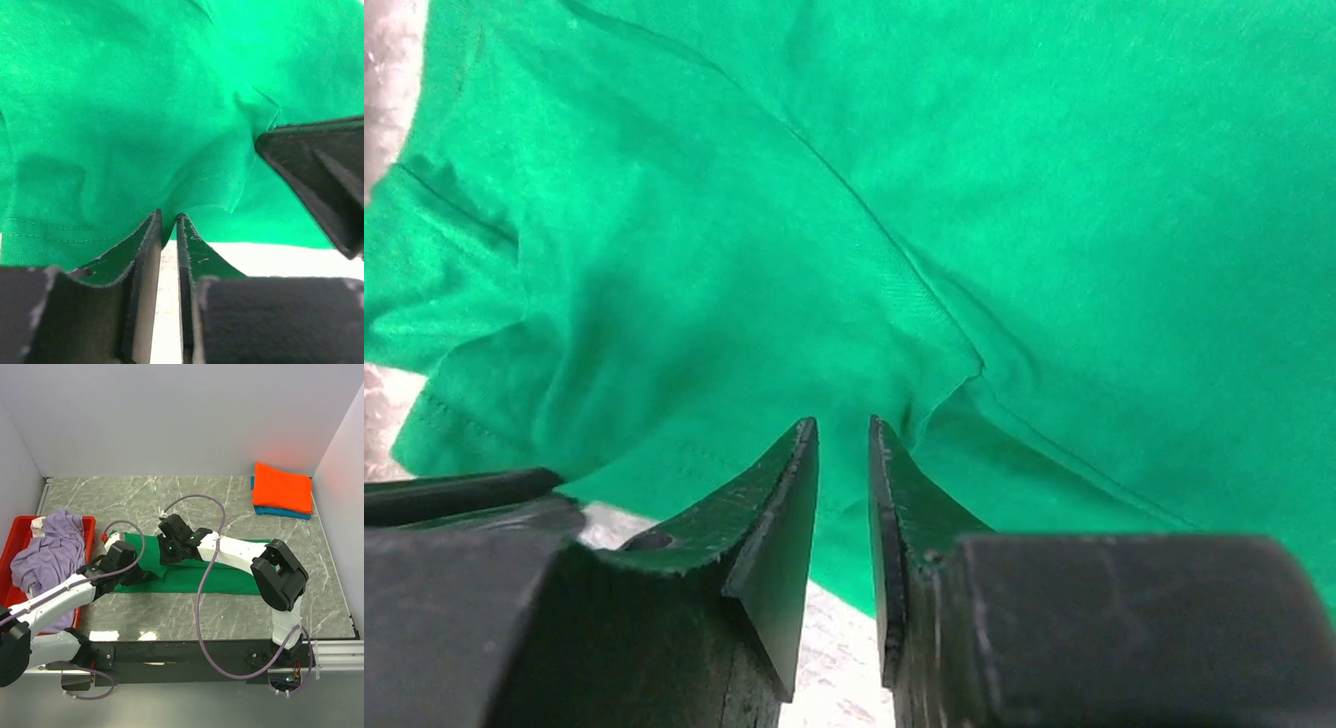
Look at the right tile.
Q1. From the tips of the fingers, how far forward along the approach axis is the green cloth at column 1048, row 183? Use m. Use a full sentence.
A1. To be level with the green cloth at column 1048, row 183, the gripper must still advance 0.054 m.

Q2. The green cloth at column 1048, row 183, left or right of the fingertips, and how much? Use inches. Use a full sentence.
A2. With respect to the gripper tips, the lateral displacement of the green cloth at column 1048, row 183 is 2.1 in right.

